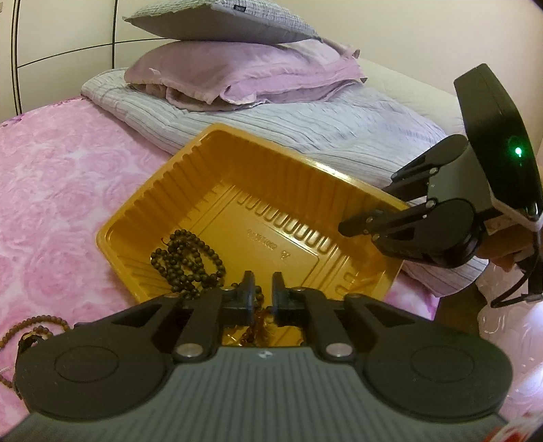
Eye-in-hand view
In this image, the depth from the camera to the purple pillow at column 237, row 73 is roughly 414 millimeters.
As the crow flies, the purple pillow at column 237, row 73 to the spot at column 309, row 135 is 194 millimeters.
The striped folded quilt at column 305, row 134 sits 366 millimeters from the camera.
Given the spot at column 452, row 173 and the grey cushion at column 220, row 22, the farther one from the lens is the grey cushion at column 220, row 22.
